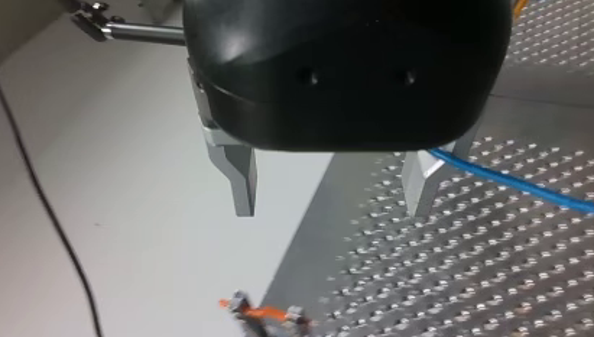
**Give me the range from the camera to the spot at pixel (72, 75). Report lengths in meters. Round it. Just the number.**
2.0

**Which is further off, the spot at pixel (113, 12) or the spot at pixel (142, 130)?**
spot at pixel (113, 12)

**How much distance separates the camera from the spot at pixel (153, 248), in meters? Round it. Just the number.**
1.3

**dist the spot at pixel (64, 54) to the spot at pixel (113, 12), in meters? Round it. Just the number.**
0.3

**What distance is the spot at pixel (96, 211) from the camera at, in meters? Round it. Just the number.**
1.4

